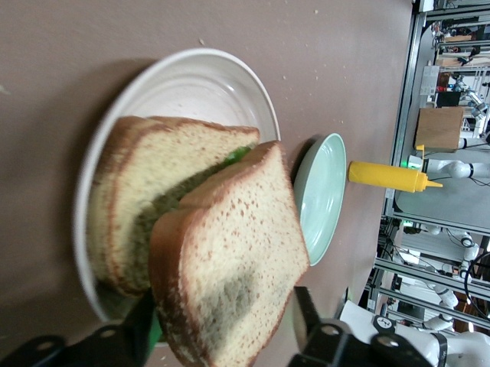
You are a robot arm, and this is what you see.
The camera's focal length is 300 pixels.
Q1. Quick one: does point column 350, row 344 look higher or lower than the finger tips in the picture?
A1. lower

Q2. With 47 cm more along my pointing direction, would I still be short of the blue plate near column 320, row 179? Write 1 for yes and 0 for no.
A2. 0

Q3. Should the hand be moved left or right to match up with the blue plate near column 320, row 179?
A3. right

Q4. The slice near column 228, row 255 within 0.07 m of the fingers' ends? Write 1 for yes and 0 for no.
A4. 1

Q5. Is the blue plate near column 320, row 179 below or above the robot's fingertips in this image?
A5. above

